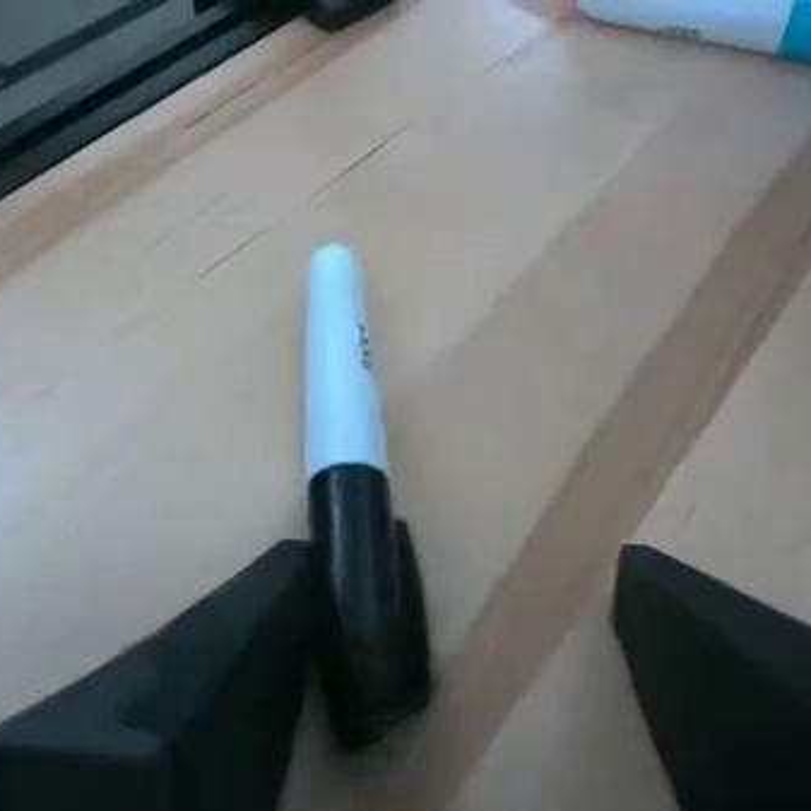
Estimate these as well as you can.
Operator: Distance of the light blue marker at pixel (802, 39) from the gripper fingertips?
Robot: My estimate: 122 millimetres.
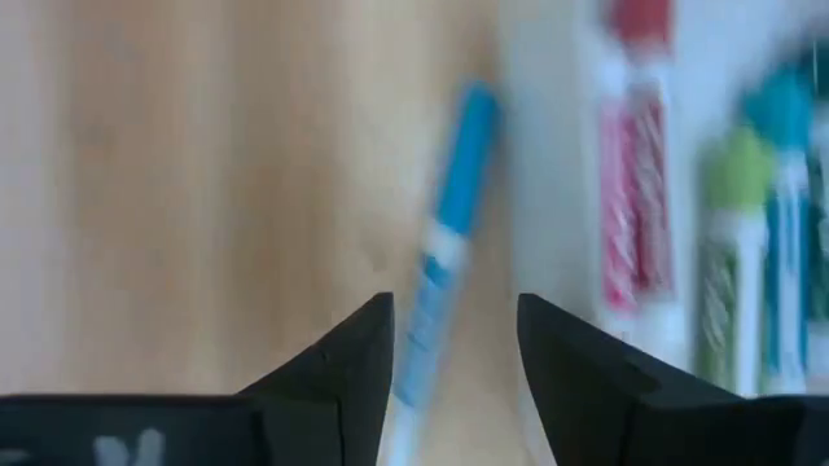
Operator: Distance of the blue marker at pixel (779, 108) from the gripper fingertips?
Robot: My estimate: 108 millimetres.
